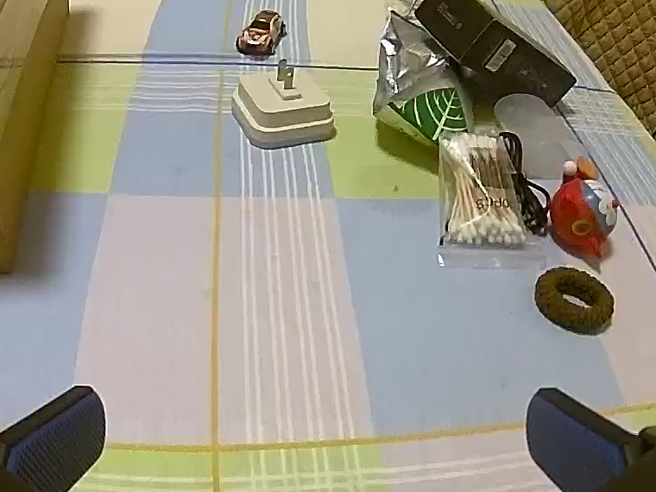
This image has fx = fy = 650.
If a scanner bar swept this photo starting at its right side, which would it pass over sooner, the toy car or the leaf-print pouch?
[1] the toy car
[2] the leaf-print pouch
[2] the leaf-print pouch
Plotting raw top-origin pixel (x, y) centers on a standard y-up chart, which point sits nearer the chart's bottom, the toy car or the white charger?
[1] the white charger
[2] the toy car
[2] the toy car
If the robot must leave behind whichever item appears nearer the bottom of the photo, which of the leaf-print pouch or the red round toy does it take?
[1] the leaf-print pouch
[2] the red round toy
[1] the leaf-print pouch
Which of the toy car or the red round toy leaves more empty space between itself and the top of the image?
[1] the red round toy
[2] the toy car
[1] the red round toy
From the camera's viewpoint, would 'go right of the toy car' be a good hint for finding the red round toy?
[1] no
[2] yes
[2] yes
